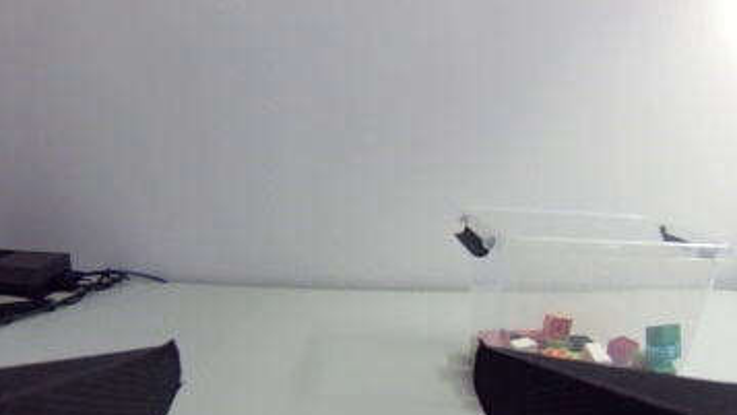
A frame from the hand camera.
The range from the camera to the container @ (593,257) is 372 millimeters.
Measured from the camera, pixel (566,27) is 758 millimeters away.
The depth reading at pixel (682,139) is 796 millimeters.
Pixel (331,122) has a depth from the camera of 771 millimeters.
